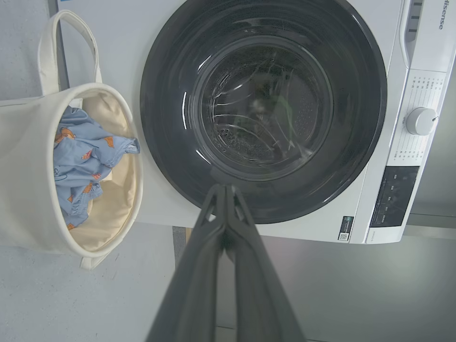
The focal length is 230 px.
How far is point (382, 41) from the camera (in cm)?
38.5
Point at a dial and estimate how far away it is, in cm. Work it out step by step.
Position in the image: (421, 119)
Endpoints: (419, 135), (423, 107)
Size in pixels = √((423 − 419)² + (135 − 107)²) = 28 px
True size ≈ 4.9 cm
Distance = focal length × true size ÷ size in pixels = 230 × 4.9 ÷ 28 = 40.2 cm
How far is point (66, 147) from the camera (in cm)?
30.7
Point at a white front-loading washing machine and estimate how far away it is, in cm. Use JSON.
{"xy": [282, 90], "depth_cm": 49.4}
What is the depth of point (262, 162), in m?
0.53
